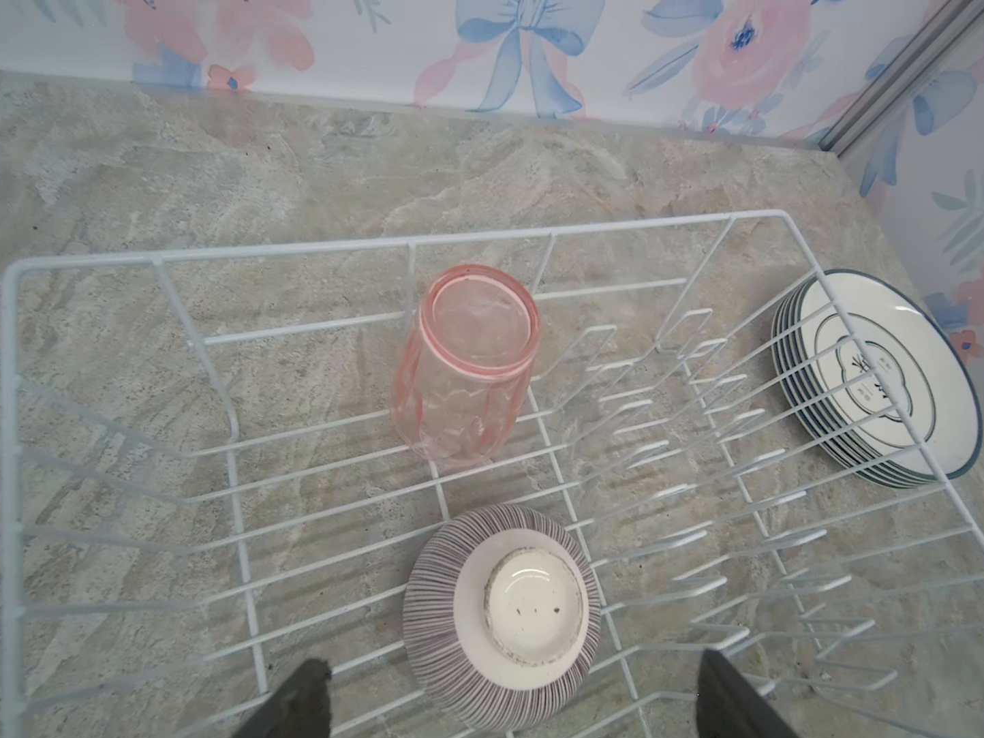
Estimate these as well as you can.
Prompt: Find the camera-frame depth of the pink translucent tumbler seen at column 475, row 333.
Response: 22.8 cm

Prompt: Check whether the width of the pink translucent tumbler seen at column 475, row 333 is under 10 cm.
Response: yes

